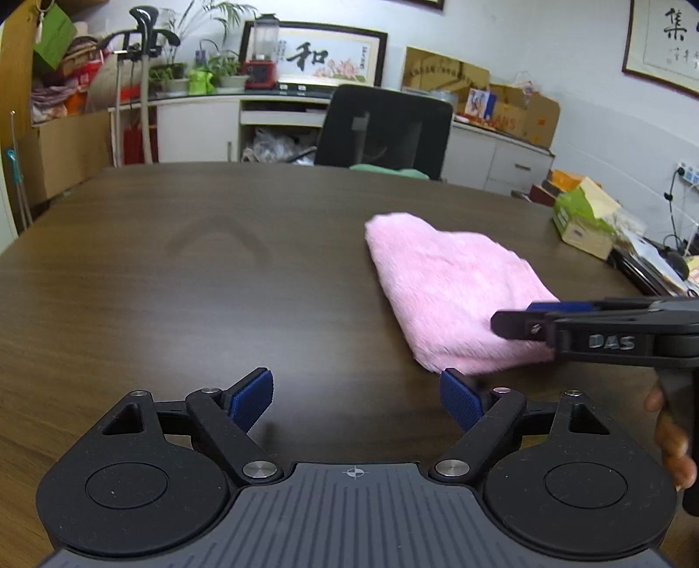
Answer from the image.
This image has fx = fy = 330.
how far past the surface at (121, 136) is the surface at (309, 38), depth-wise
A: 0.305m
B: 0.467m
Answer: A
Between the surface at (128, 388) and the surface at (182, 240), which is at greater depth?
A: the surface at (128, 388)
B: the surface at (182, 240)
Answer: B
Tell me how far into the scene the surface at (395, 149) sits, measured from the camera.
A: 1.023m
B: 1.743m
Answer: A
